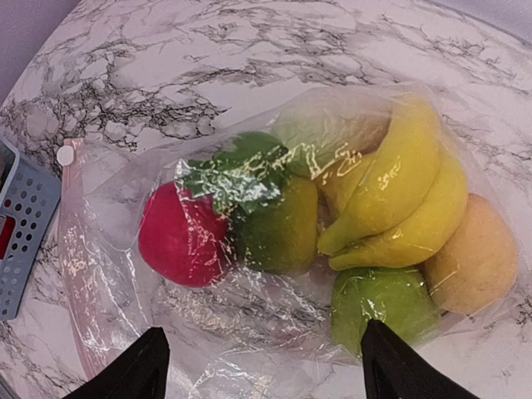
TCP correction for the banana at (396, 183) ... 6.5 cm right, 3.6 cm up
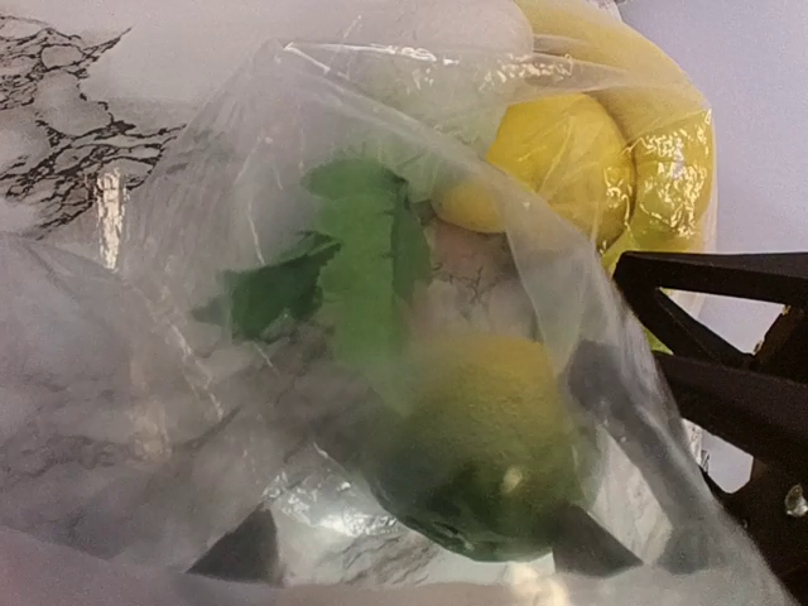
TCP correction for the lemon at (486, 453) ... 1.5 cm right, 2.2 cm up
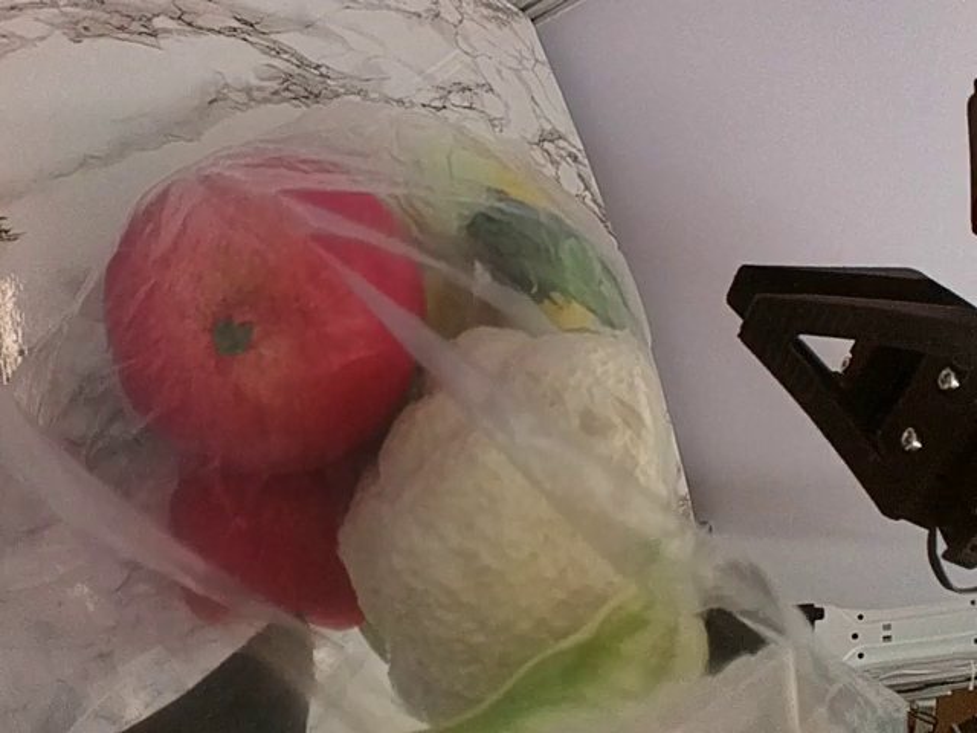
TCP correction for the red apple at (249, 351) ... 6.3 cm left, 4.4 cm up
